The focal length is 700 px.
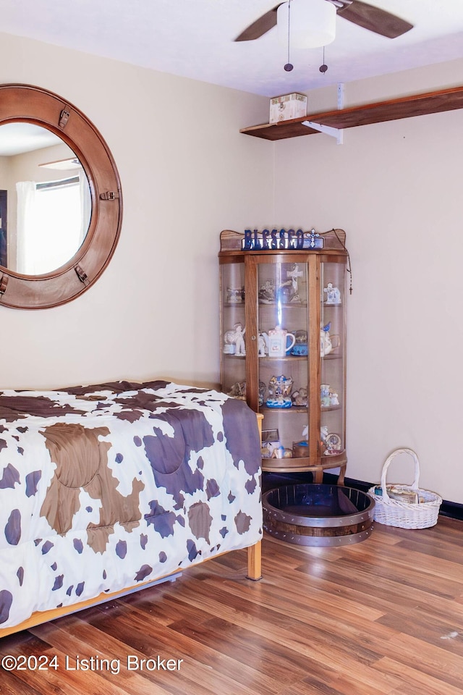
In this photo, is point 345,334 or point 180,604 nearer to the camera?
point 180,604

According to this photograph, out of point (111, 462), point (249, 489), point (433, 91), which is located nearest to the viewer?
point (111, 462)

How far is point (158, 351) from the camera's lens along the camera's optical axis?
379 centimetres

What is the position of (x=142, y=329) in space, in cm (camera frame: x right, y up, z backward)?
(-47, 10, -371)

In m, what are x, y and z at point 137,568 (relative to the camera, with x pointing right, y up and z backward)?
(-0.32, -0.76, -2.41)

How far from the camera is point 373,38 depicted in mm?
3180

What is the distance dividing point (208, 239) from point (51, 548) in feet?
7.41

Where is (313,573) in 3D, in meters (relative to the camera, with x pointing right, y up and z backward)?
(0.35, -0.96, -2.99)

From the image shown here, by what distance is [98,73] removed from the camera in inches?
135

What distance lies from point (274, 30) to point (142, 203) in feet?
3.60

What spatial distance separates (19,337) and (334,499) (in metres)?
1.90

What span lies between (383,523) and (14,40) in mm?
2903

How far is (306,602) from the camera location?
8.84ft

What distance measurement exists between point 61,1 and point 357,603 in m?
2.61

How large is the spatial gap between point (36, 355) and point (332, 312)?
162 centimetres

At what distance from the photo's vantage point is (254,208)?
4.29 m

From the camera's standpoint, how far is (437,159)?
365 cm

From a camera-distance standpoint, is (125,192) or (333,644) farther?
(125,192)

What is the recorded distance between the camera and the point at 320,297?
3.78 m

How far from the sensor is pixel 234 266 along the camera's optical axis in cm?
392

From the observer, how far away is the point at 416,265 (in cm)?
378

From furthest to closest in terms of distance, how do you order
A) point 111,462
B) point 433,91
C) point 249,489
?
point 433,91 > point 249,489 > point 111,462

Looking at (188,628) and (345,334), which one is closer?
(188,628)
